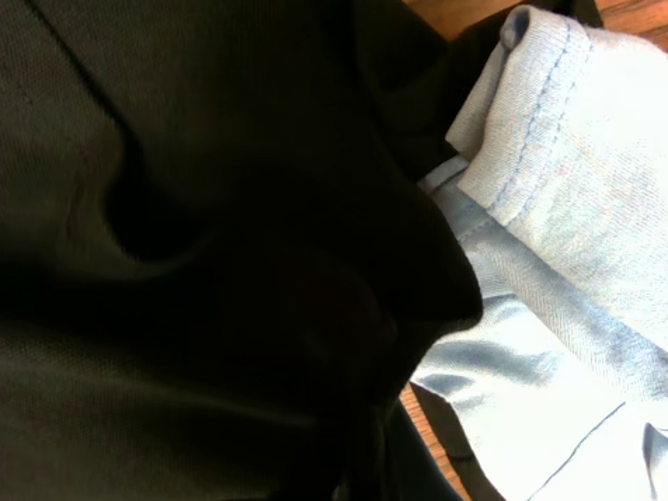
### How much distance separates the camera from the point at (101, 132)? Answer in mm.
~116 millimetres.

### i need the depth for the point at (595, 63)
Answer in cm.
~8.8 centimetres.

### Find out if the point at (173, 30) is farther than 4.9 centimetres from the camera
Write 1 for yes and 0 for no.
1

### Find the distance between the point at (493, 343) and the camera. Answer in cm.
~15.8 centimetres.

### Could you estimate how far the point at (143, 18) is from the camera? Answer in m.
~0.105 metres.

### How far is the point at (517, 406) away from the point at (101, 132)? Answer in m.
~0.166 metres.

